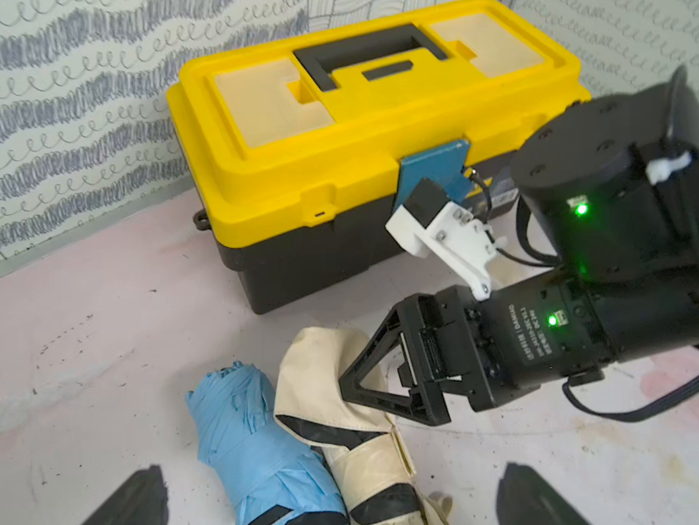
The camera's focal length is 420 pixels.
Does the direction the gripper faces take it within 2cm of the yellow-lidded black toolbox near (318, 121)? Write 1 for yes and 0 for no.
0
Would moving the gripper 10cm in its pointing direction leave it still before the yellow-lidded black toolbox near (318, 121)? Write 1 for yes and 0 for no.
1
